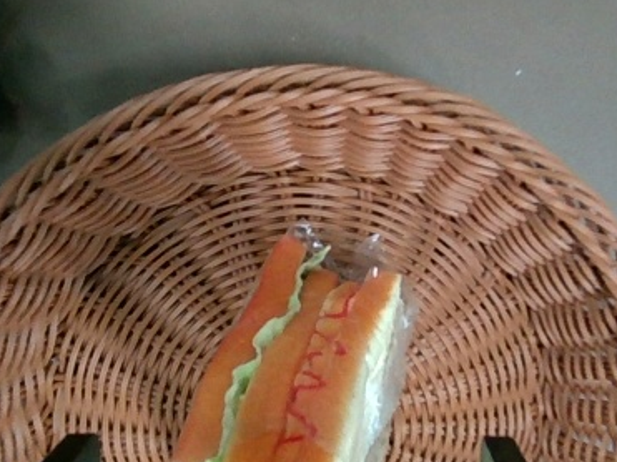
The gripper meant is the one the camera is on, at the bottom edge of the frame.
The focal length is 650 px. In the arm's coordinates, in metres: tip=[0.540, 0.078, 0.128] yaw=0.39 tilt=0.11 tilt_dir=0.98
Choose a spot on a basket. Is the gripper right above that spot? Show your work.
Basket: pixel (107, 266)
Where the gripper would land: (295, 447)
Error right in the image: about -0.075 m
Error up in the image: about 0.032 m
Image right, in the arm's axes = (cos(yaw), sin(yaw)) = (cos(0.39), sin(0.39)) = (0.925, 0.380)
Image up, in the arm's axes = (-sin(yaw), cos(yaw)) = (-0.380, 0.925)
Move = error right * image right + error up * image up = -0.075 * (0.925, 0.380) + 0.032 * (-0.380, 0.925) = (-0.082, 0.001) m
Target = tip + move = (0.540, 0.078) + (-0.082, 0.001) = (0.458, 0.079) m
Length of the move = sqrt((-0.082)^2 + 0.001^2) = 0.082 m
Lined up (within 0.02 m)? 0.082 >= 0.02, so no
